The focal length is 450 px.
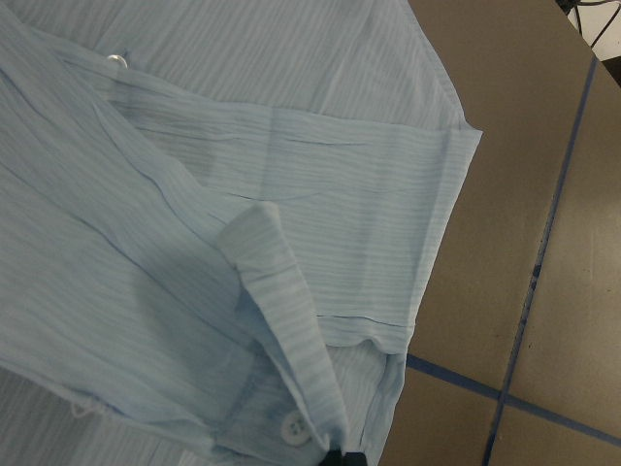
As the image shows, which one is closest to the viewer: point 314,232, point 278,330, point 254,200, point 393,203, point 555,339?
point 278,330

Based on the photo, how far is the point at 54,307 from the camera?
8.60 inches

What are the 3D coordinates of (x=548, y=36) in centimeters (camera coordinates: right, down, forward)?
(25.2, -21.1, 47.6)

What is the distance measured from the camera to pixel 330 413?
167 mm

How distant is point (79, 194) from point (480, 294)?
0.34 meters

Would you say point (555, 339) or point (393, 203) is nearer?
point (393, 203)

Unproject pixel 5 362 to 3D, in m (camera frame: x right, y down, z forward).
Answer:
(-0.142, 0.059, 0.208)

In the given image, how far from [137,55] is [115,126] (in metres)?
0.04

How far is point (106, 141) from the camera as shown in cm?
23.7

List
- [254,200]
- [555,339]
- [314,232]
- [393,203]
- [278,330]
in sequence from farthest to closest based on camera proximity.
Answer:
[555,339] > [393,203] > [314,232] > [254,200] > [278,330]

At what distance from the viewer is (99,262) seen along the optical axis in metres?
0.23

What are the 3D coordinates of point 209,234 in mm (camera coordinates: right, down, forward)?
(-58, -1, 255)

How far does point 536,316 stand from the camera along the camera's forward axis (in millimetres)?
464

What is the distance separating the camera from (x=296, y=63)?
304mm

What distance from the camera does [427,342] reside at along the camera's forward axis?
0.38 m

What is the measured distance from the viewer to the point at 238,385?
0.694 feet

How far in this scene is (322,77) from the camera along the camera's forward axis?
0.32 m

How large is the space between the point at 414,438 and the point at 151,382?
0.24m

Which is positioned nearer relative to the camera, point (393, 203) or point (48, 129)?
point (48, 129)

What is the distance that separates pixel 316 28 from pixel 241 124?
0.09m

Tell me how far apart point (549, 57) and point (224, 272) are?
0.43 meters

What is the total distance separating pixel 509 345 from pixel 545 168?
0.618 feet

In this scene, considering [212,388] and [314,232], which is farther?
[314,232]
